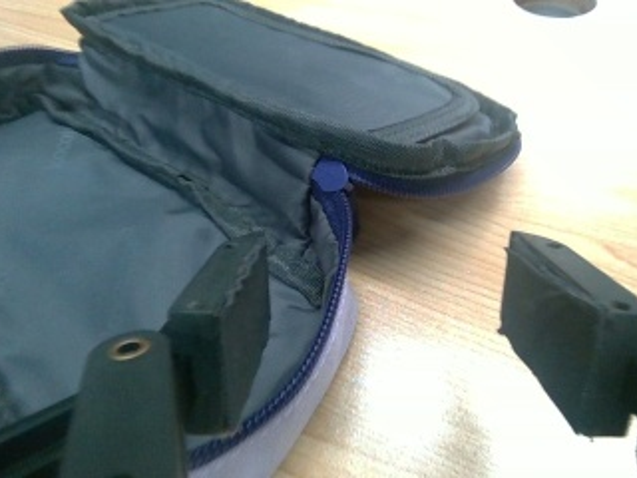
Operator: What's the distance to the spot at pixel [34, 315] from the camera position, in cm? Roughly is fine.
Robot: It's roughly 15 cm from the lens.
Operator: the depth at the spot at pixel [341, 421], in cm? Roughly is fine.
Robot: 13 cm from the camera.
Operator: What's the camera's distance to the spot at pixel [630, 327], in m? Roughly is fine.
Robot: Around 0.06 m.
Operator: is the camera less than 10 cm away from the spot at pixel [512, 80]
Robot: no
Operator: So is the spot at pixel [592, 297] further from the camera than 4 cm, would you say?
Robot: yes
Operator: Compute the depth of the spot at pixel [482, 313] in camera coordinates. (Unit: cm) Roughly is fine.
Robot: Somewhere near 14 cm.
